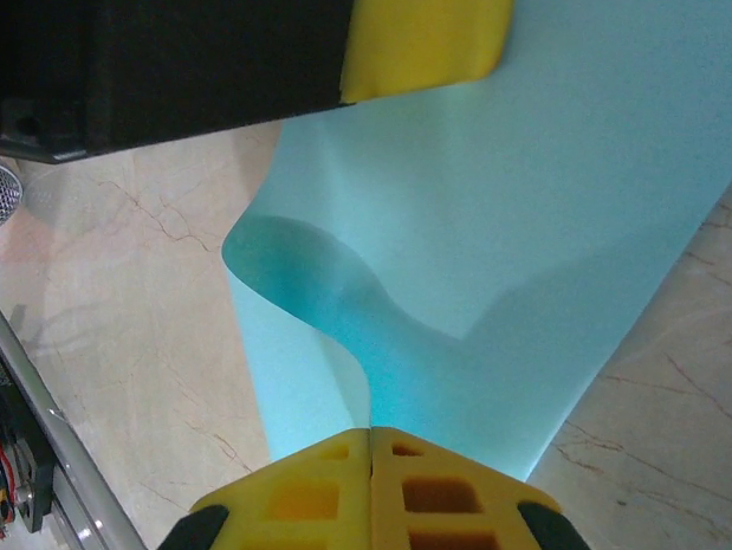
Looking at the surface at x=609, y=343 and the surface at x=134, y=409, the camera sits closer to the surface at x=609, y=343.
The distance of the surface at x=318, y=513 from the surface at x=591, y=285 is about 2.3in.
In camera coordinates, the surface at x=318, y=513 has a depth of 2.9in.
The camera's distance to the surface at x=577, y=170 comes out to 3.2in.
Checking the surface at x=163, y=401 against the surface at x=591, y=285, the one with less depth is the surface at x=591, y=285.
In camera coordinates, the surface at x=615, y=40 has a depth of 3.0in.
The distance from the surface at x=134, y=409 to the surface at x=615, y=40 is 8.6in.
Going straight from the surface at x=163, y=401 to the surface at x=577, y=170 covers 6.8in.
